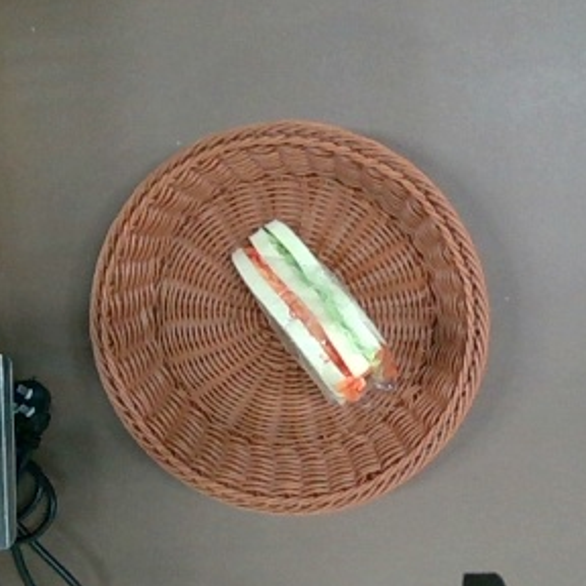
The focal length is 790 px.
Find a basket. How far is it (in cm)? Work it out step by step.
Location: (159, 414)
Edge pixels: (90, 318), (489, 318)
Size in the image = 489 - 90 = 399 px
Physical size: about 29.3 cm
Distance = focal length * physical size / size in the image = 790 * 29.3 / 399 = 58.0 cm
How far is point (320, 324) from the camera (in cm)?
52.5
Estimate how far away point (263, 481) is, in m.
0.62
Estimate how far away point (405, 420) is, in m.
0.61
